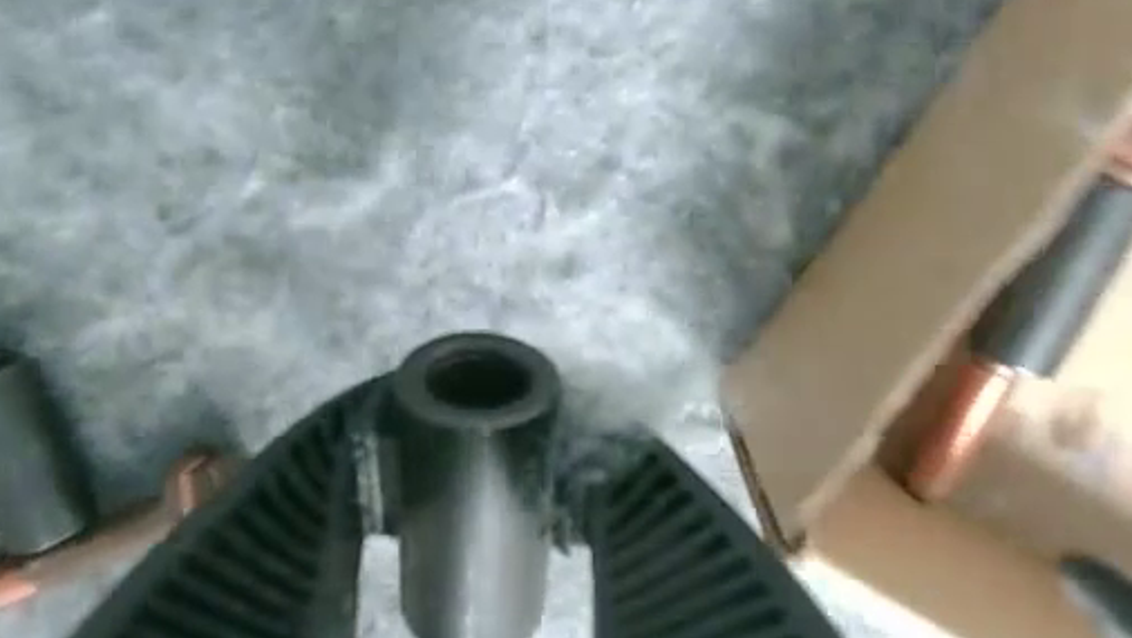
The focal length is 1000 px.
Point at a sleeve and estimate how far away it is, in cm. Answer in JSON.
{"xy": [468, 500], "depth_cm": 10.8}
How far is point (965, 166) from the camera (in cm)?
14.9
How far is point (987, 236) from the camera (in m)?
0.14
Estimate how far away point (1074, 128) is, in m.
0.13
